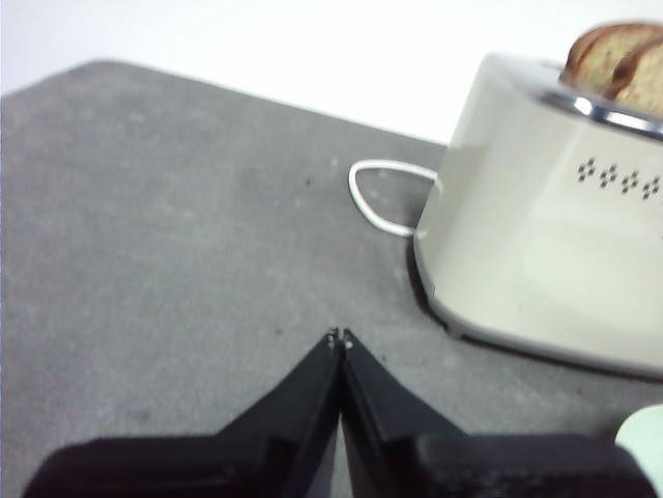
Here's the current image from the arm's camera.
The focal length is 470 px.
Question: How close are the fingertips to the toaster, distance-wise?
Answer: About 20.2 cm.

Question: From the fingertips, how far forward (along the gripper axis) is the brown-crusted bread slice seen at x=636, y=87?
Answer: About 22.2 cm along the axis.

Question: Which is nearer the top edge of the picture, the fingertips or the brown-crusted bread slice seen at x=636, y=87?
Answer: The brown-crusted bread slice seen at x=636, y=87 is nearer the top of the picture than the fingertips.

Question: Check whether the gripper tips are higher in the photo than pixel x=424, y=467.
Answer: Yes.

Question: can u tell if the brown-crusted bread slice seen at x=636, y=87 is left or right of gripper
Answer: Hmm, right.

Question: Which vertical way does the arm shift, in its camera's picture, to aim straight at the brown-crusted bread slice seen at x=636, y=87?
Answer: Move the hand up.

